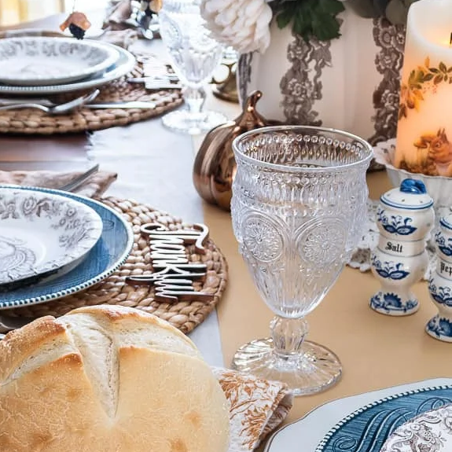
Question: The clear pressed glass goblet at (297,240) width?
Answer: 0.086 m

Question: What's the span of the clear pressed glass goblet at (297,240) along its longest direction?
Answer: 0.188 m

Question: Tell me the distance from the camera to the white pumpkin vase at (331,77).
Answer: 1.261 m

